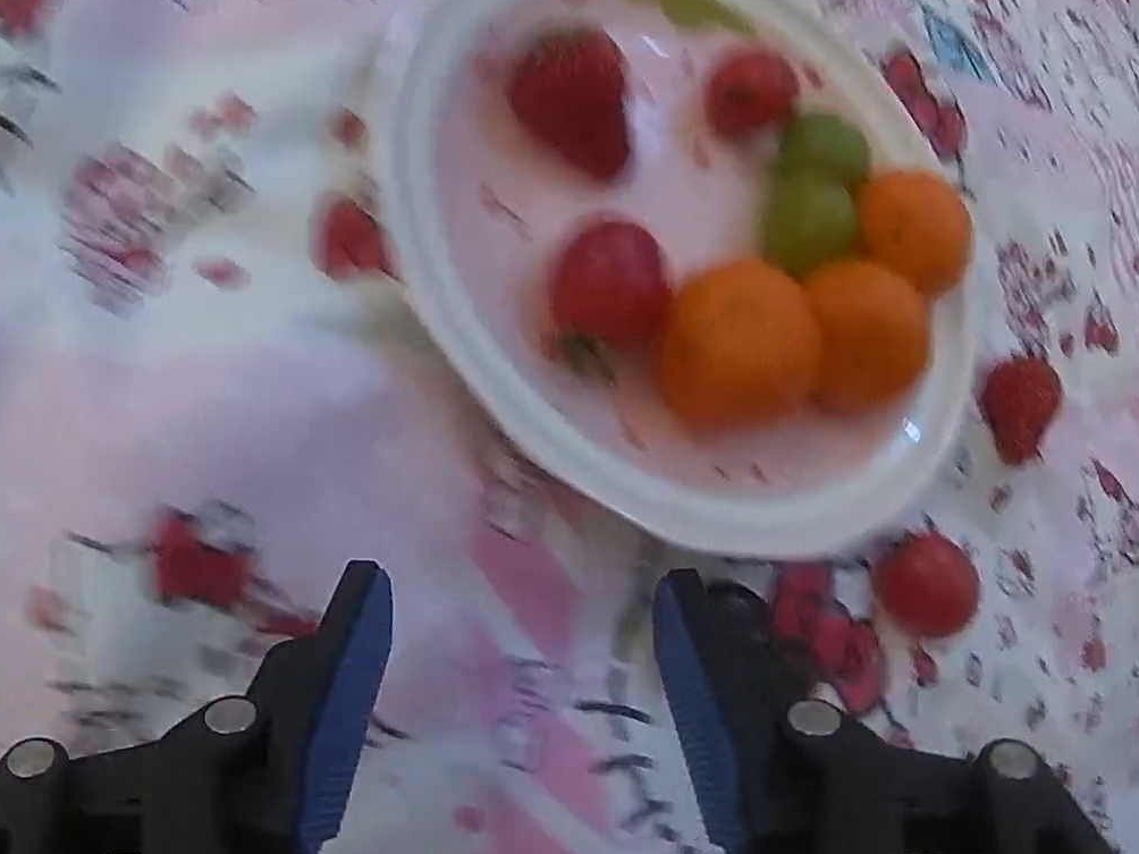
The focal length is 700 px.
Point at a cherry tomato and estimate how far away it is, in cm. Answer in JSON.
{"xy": [606, 294], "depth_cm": 15.9}
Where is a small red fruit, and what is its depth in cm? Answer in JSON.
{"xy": [751, 90], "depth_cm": 19.1}
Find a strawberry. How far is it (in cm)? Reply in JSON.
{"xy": [568, 84], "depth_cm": 16.7}
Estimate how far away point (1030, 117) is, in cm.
25.4
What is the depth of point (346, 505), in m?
0.141
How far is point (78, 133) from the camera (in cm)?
14.2
